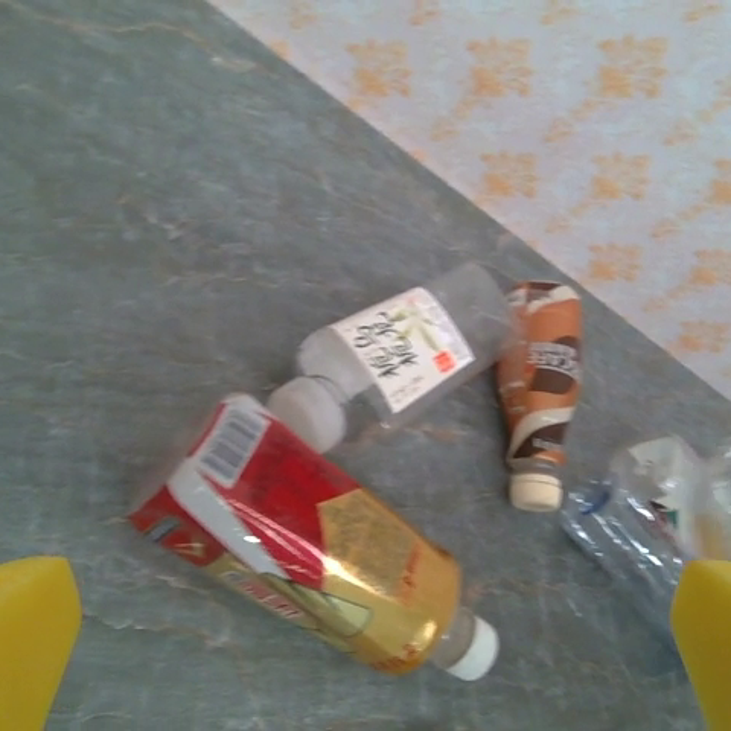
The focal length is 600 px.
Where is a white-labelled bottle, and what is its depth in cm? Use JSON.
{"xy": [398, 351], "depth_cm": 33.3}
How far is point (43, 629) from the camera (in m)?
0.09
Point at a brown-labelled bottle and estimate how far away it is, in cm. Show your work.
Position in the image: (539, 383)
Endpoints: (534, 510), (541, 281)
Apparent size = √((541 − 534)² + (510 − 281)²) = 229 px
True size ≈ 16.7 cm
Depth = focal length × true size ÷ apparent size = 600 × 16.7 ÷ 229 = 43.8 cm
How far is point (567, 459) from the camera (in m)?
0.47
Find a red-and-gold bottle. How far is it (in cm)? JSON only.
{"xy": [306, 556], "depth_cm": 23.6}
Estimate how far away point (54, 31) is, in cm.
35.3
